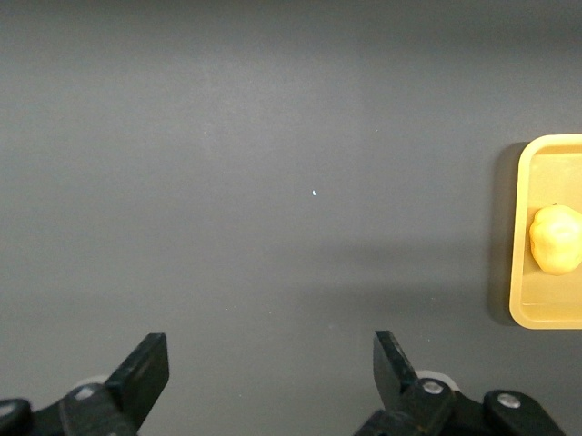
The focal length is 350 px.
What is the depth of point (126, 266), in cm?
52.9
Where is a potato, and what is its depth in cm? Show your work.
Pixel: (556, 239)
Edge pixels: (555, 204), (555, 274)
Apparent size = 274 - 204 = 70 px
Real size ≈ 9.2 cm
Distance from the camera = focal length × real size / apparent size = 350 × 9.2 / 70 = 46.0 cm
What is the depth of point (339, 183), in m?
0.49
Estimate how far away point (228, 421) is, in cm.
56.1
